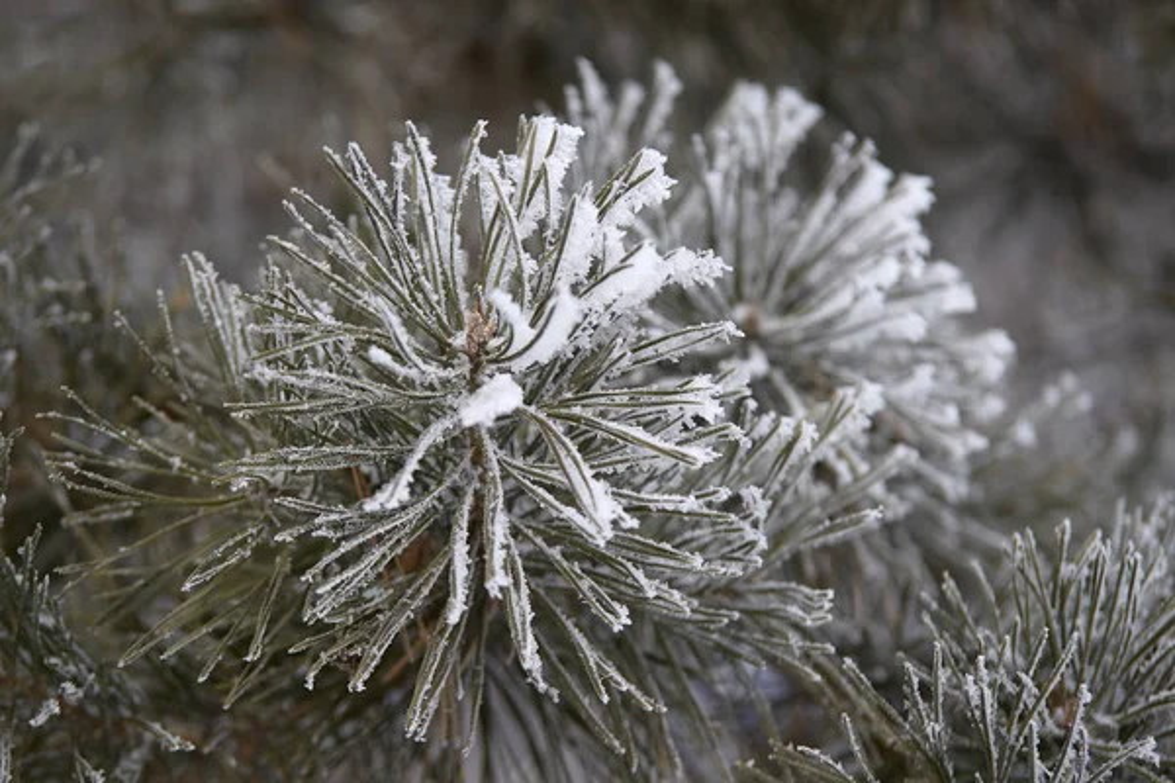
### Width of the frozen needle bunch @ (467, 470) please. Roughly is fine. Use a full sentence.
The width of the frozen needle bunch @ (467, 470) is 14 centimeters.

